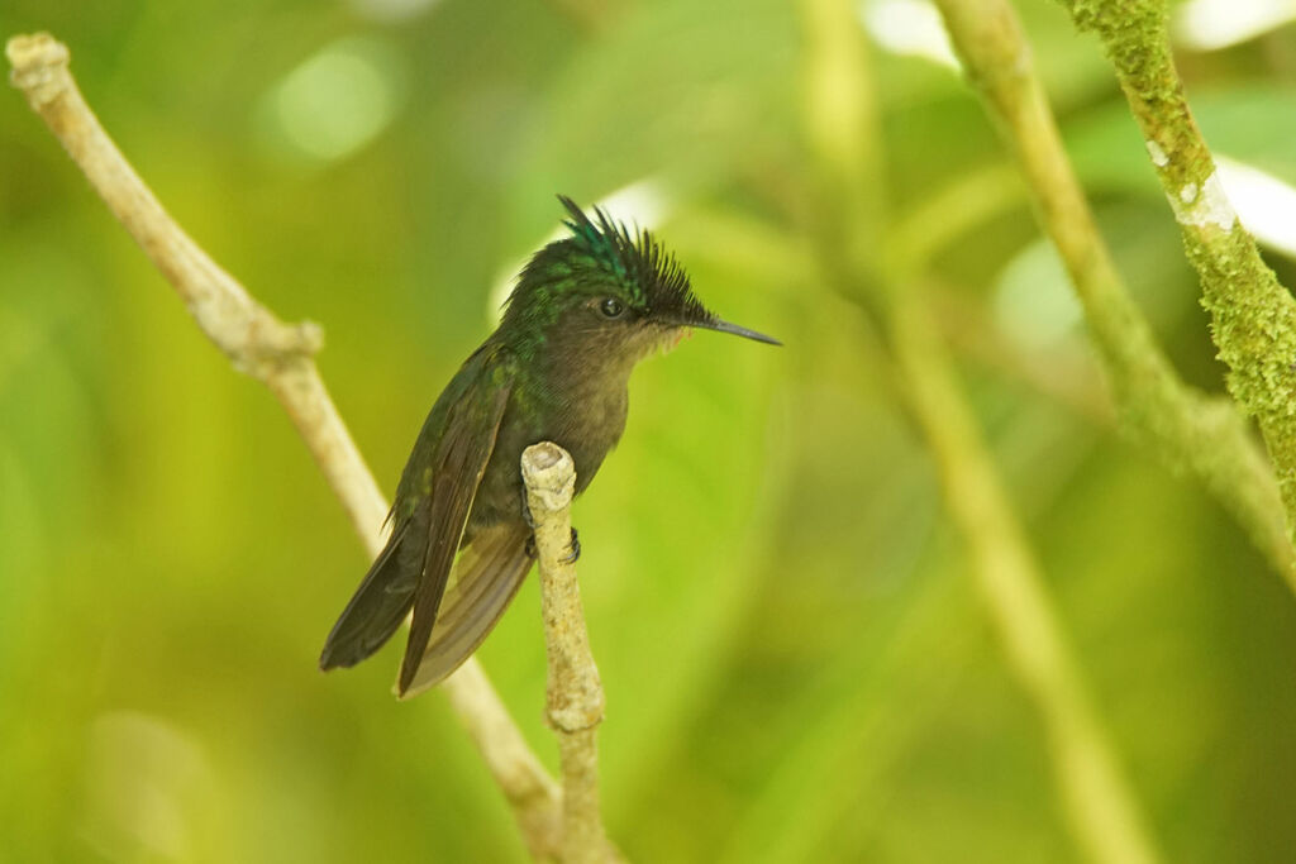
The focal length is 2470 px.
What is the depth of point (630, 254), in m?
0.335
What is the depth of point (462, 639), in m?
0.339
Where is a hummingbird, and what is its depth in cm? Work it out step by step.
Position in the image: (491, 433)
Edges: (347, 666), (647, 230)
Size in pixels = sqrt((647 - 347)^2 + (666 - 230)^2) = 529 px
Real size: about 7.3 cm
Depth = focal length * real size / size in pixels = 2470 * 7.3 / 529 = 34.1 cm
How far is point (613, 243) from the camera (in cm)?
33.6
